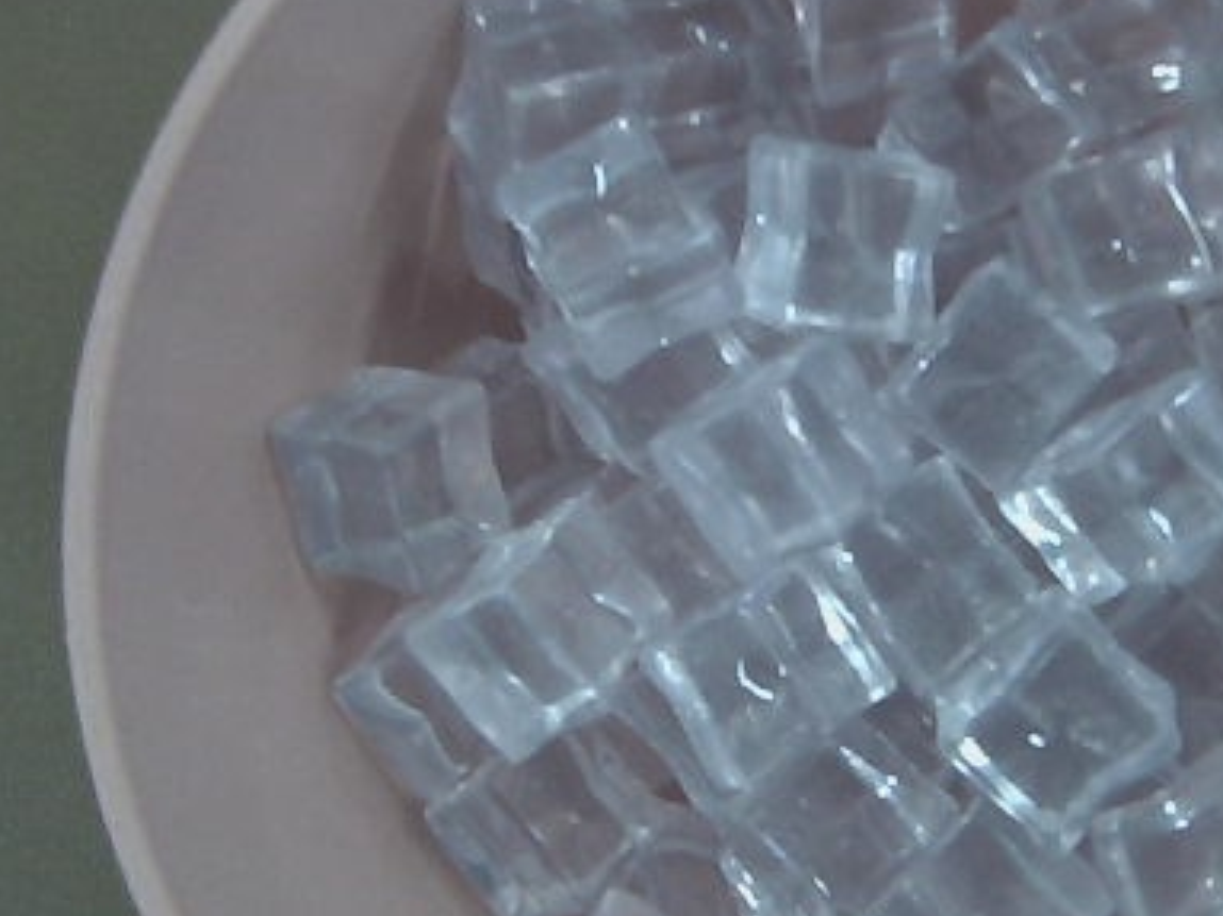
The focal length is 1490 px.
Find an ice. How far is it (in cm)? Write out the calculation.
Location: (384, 461)
Edge pixels: (366, 367), (414, 592)
Span in the image = sqrt((414 - 366)**2 + (592 - 367)**2) = 230 px
True span ~ 3.1 cm
Distance from the camera = focal length * true span / span in the image = 1490 * 3.1 / 230 = 20.1 cm
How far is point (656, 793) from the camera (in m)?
0.196
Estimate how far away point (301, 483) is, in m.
0.188
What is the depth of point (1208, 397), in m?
0.184
